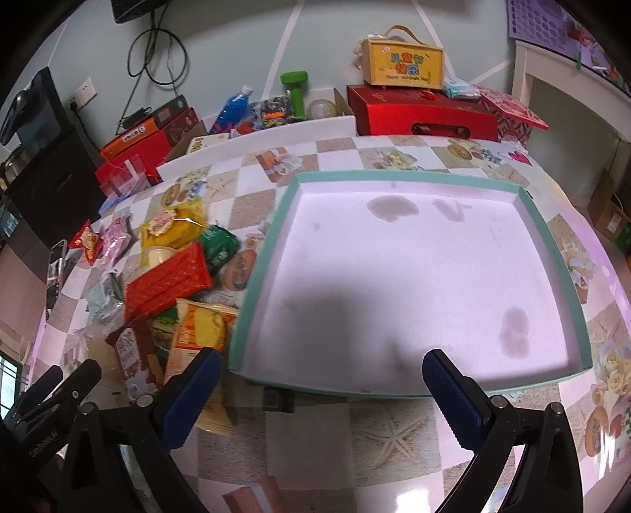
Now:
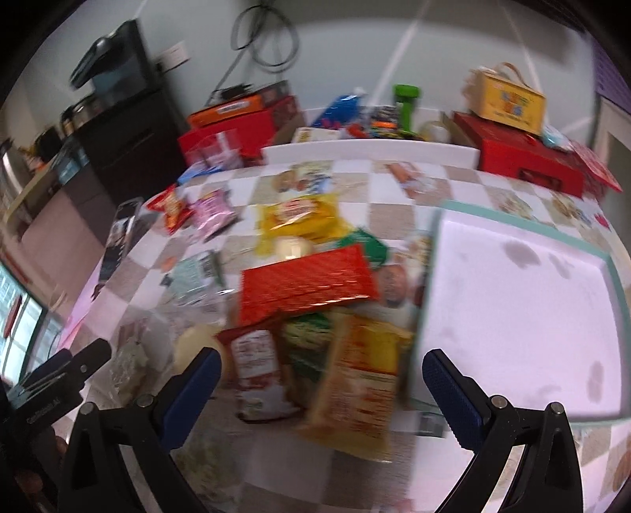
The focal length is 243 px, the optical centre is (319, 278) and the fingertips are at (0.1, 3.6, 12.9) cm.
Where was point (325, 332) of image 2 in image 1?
[175, 322]
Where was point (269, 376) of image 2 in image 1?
[136, 364]
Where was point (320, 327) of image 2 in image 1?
[173, 318]
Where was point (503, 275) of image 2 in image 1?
[364, 234]
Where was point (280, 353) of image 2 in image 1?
[143, 344]
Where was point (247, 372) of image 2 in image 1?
[125, 364]
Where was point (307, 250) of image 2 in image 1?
[169, 255]
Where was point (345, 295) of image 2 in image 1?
[185, 288]
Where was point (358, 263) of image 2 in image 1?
[195, 258]
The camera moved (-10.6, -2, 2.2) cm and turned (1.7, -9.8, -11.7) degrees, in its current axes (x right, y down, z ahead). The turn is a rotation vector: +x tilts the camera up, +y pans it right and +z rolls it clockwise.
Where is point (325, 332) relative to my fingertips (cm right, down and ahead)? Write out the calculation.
Match in image 1: (175, 322)
Lens distortion: too large to triangulate
Depth ≈ 18.6 cm
Right of the camera = (x - centre x) * depth / focal length = (325 - 319) * 18.6 / 243 = 0.5 cm
Down from the camera = (y - centre y) * depth / focal length = (332 - 278) * 18.6 / 243 = 4.1 cm
From the fingertips = (right, down, depth) - fingertips = (0.5, 4.1, 18.6) - (0.1, 3.6, 12.9) = (0.4, 0.5, 5.7) cm
Is that point where the fingertips would close? no
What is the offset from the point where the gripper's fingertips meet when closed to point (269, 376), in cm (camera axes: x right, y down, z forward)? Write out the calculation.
Match in image 1: (136, 364)
Lens distortion: too large to triangulate
Depth ≈ 15.6 cm
Right of the camera ≈ -3.5 cm
Down from the camera ≈ 6.8 cm
From the fingertips = (right, down, depth) - fingertips = (-3.5, 6.8, 15.6) - (0.1, 3.6, 12.9) = (-3.6, 3.2, 2.7) cm
Is that point where the fingertips would close? no
